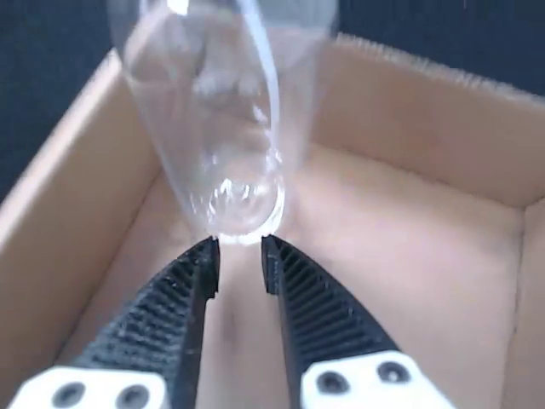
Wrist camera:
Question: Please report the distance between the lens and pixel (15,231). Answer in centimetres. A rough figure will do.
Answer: 9 centimetres

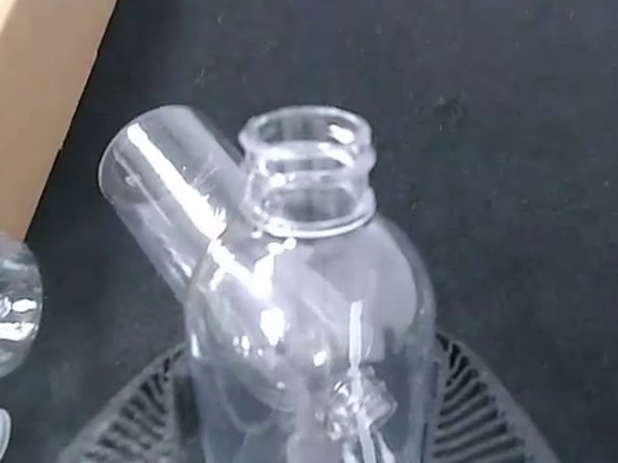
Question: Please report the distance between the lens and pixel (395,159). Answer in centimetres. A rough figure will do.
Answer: 21 centimetres

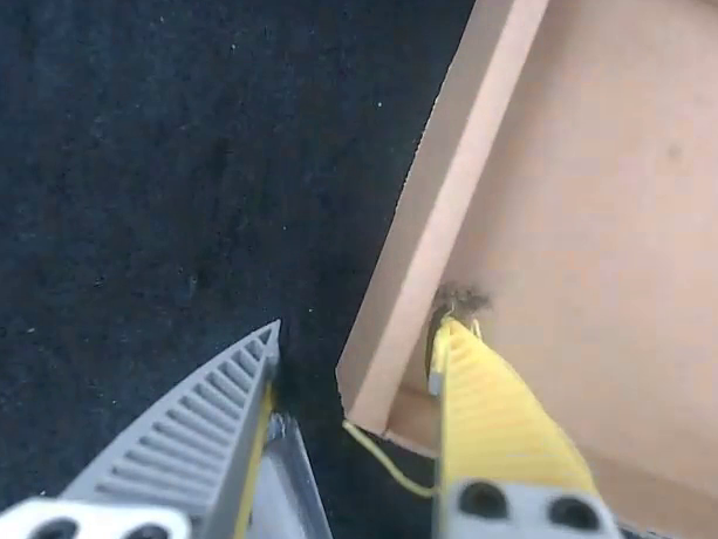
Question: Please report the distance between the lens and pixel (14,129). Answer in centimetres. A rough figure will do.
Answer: 15 centimetres

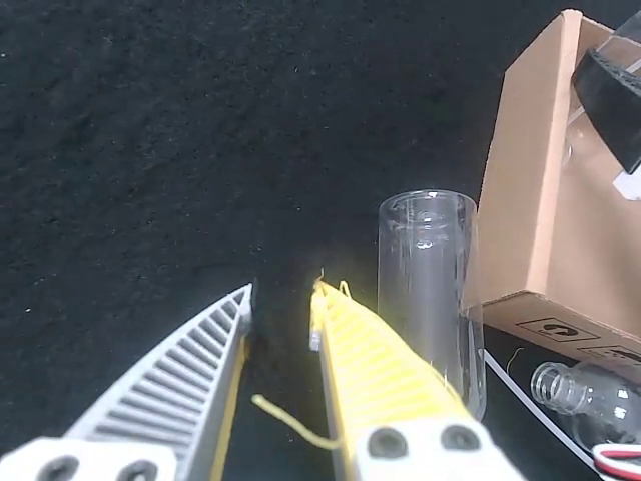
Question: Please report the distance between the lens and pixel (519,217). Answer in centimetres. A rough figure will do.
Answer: 19 centimetres

